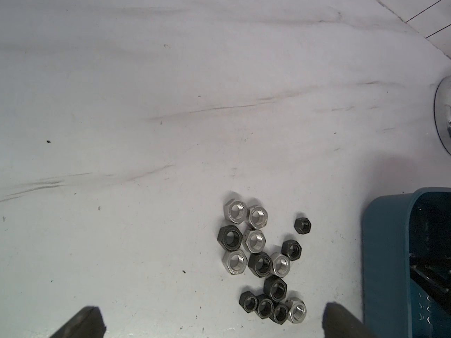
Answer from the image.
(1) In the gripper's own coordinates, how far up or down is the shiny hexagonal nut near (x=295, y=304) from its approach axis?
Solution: It's 16.0 centimetres down in the gripper's frame.
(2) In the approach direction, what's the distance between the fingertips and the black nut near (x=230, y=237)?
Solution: Approx. 14.4 centimetres.
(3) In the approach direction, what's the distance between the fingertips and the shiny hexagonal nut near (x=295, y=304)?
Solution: Approx. 12.4 centimetres.
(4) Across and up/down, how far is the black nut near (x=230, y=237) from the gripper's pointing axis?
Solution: The gripper should go 3.0 centimetres to the right and 8.2 centimetres down.
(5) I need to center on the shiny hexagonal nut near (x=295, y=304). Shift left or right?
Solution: Going by the photo, right.
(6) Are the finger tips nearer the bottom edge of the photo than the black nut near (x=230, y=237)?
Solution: Yes.
